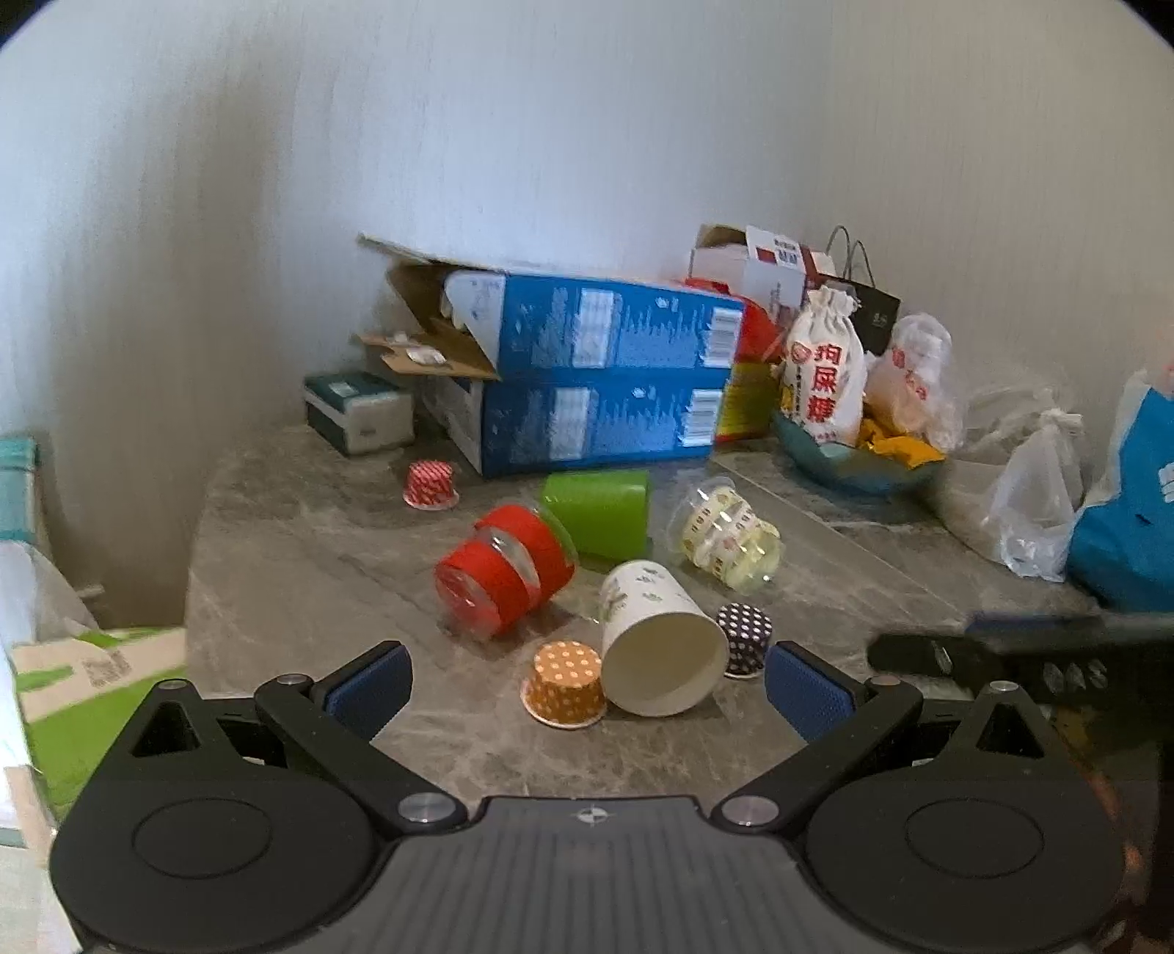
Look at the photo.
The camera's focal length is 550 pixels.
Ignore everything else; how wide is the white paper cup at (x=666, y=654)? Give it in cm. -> Approximately 6.5 cm.
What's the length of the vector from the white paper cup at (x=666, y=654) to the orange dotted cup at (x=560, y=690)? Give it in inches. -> Best guess: 2.3 in.
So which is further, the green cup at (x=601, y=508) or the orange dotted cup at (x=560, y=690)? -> The green cup is the farther one.
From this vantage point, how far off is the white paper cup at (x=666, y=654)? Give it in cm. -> The white paper cup at (x=666, y=654) sits about 28.1 cm away.
